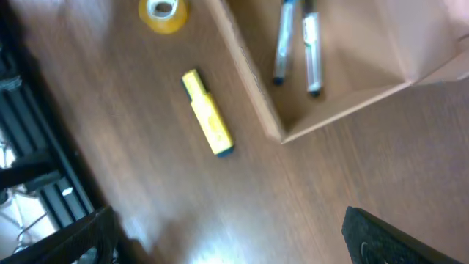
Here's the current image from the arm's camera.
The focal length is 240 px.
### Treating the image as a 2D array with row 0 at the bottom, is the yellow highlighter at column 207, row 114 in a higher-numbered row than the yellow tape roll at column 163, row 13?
No.

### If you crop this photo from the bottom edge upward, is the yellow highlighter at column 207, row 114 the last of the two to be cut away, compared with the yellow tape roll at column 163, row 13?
No.

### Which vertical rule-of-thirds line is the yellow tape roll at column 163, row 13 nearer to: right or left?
Left.

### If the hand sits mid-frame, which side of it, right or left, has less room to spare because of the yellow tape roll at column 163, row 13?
Left.

